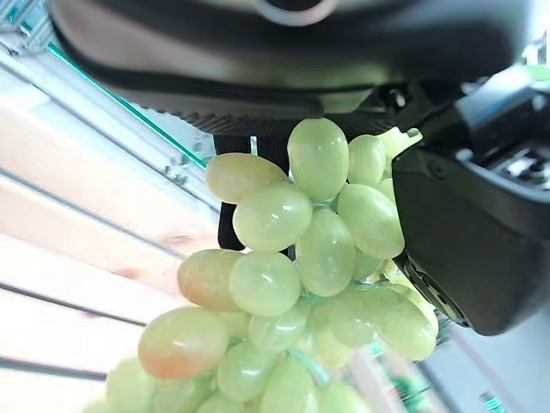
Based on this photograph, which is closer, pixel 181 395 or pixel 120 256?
pixel 181 395

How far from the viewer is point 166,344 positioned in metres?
0.070

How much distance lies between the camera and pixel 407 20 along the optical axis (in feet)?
0.141

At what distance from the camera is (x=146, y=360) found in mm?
70

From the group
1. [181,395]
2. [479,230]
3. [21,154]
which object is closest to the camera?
[479,230]

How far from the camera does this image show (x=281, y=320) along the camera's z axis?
80mm

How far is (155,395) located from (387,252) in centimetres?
8.2

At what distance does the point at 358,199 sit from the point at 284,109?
3.8cm

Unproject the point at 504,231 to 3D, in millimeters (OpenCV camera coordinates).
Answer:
(43, 3, 51)

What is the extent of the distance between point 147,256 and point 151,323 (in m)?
0.309

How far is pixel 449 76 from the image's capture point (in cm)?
5.1

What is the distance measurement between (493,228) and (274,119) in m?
0.056

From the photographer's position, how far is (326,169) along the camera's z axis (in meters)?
0.077

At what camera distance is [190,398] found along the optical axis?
3.03 inches

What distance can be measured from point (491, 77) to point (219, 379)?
0.324 feet

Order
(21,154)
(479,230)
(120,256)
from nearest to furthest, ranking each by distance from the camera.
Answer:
(479,230) → (21,154) → (120,256)

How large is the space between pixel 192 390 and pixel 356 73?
0.305ft

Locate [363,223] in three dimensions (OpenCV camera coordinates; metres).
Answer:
(0.024, 0.003, 0.082)

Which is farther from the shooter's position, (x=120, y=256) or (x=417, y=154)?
(x=120, y=256)

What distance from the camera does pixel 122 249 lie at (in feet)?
1.075

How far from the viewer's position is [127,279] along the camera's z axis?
1.132ft

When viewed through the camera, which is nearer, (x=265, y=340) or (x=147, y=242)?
(x=265, y=340)

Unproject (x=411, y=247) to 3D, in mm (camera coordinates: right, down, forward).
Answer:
(37, 10, 79)
